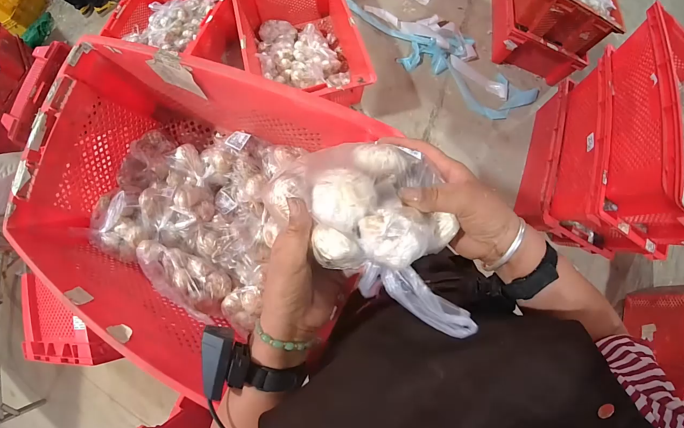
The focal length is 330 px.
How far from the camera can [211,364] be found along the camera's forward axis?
258 mm

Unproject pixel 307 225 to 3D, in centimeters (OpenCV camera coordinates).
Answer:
(-2.8, 1.0, 26.7)

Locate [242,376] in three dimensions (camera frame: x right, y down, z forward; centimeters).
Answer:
(-8.7, 14.8, 26.4)

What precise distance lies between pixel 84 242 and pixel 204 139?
0.365m

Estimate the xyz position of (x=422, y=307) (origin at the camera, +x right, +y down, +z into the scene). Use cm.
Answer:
(6.8, 7.7, 26.3)

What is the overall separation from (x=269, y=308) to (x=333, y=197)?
0.370ft

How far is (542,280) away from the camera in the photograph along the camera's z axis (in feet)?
0.878

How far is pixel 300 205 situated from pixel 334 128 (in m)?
0.184

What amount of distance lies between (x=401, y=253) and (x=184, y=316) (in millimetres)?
482

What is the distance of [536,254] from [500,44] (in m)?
1.346

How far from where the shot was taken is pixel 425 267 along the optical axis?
59.8cm

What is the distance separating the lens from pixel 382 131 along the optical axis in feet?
1.267

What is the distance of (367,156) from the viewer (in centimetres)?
28.1

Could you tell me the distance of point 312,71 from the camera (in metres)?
1.183

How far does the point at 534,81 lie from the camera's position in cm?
128.8

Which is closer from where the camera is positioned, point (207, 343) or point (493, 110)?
point (207, 343)

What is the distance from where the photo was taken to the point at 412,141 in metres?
0.311

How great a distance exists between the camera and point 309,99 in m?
0.387

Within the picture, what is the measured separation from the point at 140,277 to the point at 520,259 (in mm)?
667
